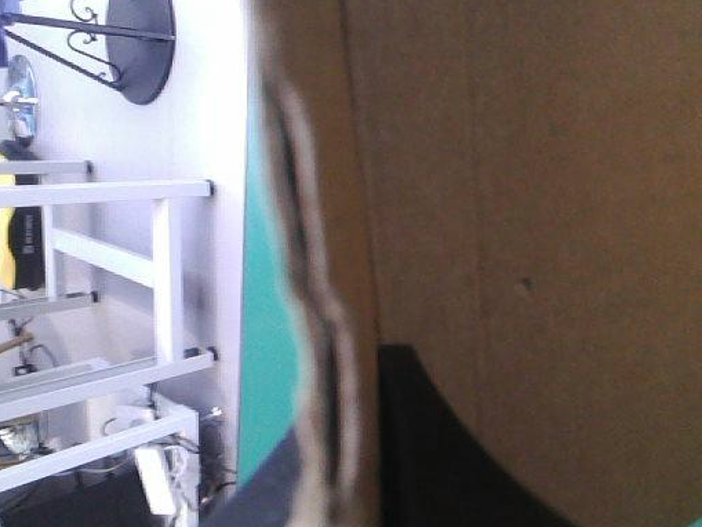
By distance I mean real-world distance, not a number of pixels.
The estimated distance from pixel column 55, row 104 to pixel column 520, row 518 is 405 cm.
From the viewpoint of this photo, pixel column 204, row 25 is 247 cm away.
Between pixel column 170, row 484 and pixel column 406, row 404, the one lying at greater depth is pixel column 170, row 484.
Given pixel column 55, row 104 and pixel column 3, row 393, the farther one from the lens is pixel column 55, row 104.
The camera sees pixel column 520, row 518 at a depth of 7 cm.
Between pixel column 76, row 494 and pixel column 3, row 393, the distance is 44 cm.
